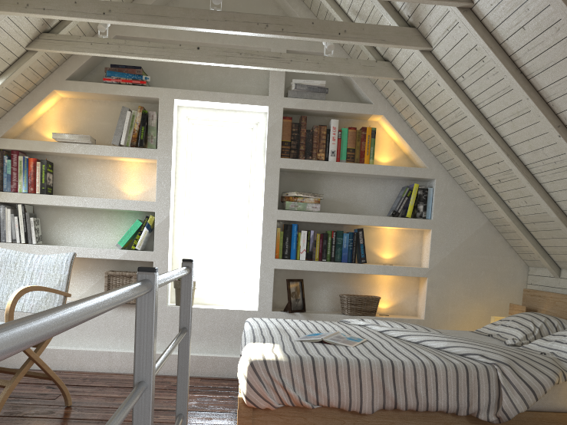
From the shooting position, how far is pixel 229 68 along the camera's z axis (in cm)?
473

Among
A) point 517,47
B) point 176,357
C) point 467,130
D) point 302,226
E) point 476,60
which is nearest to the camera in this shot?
point 517,47

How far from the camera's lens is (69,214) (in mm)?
4626

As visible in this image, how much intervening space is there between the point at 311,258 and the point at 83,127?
174cm

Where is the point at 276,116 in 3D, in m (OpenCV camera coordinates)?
(-0.04, -0.60, 4.53)

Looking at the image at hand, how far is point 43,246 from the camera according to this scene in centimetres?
441

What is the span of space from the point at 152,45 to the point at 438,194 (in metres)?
2.01

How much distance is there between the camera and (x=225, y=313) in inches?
175

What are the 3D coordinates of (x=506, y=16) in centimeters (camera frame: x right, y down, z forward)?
(85, -73, 270)

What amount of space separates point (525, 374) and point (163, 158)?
2.73m

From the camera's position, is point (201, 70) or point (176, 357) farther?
point (201, 70)

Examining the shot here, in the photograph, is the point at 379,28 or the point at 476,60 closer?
the point at 476,60

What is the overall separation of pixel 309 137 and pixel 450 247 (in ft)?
3.90

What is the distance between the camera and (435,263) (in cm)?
453

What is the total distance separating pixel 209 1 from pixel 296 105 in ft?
3.00

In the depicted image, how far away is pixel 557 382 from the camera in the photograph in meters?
2.59

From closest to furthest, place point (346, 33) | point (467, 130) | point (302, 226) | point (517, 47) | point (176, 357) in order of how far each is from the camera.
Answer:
point (517, 47), point (346, 33), point (467, 130), point (176, 357), point (302, 226)

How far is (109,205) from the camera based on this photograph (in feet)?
14.6

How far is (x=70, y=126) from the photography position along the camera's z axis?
4.66 meters

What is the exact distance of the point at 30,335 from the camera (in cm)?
48

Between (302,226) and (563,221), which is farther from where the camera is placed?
(302,226)

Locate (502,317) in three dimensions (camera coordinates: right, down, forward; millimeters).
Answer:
(1405, 662, 4245)

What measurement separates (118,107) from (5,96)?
2.35 feet
